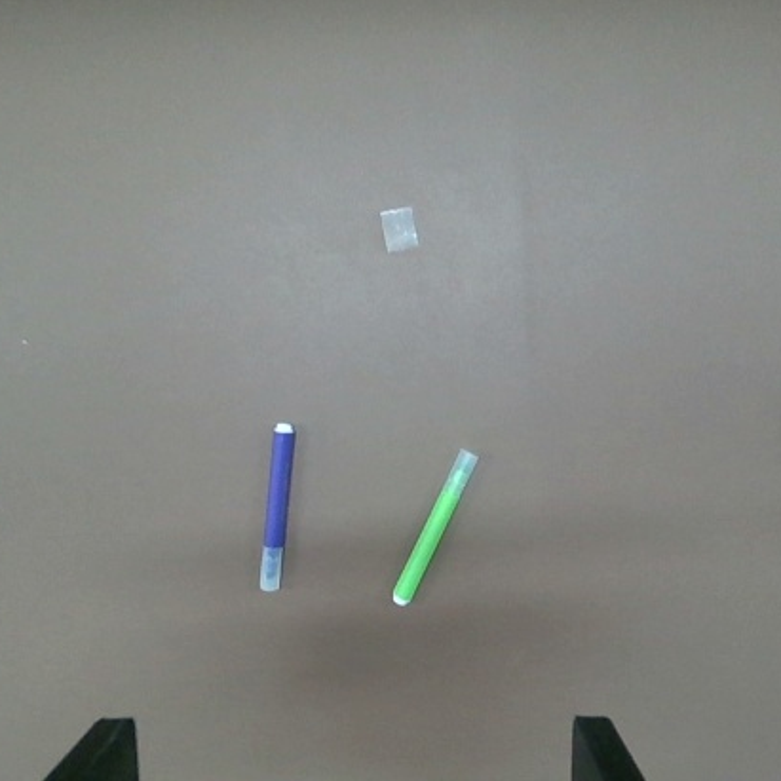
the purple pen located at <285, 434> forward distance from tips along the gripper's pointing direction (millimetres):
404
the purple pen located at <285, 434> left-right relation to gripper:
left
